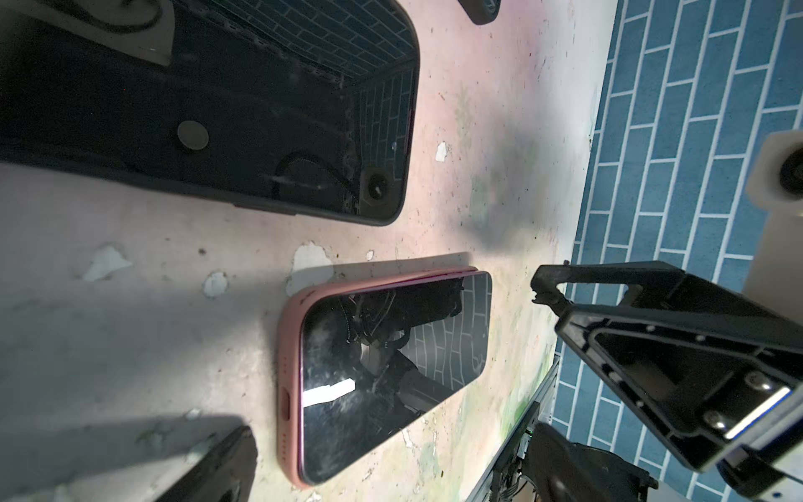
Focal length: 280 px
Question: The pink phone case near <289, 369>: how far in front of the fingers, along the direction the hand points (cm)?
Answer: 1.2 centimeters

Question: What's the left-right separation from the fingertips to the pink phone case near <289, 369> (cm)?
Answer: Left: 3.4 centimeters

